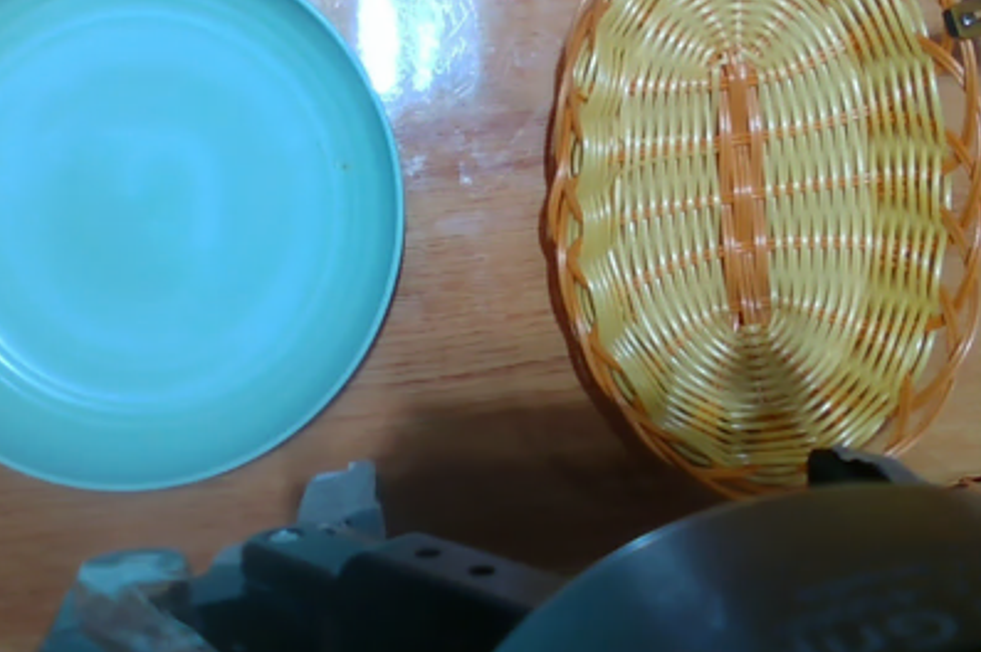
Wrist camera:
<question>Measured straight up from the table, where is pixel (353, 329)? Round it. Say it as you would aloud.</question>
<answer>Two centimetres</answer>
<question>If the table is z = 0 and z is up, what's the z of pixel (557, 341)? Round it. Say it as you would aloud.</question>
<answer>Zero centimetres</answer>
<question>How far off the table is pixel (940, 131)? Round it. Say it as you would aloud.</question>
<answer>Three centimetres</answer>
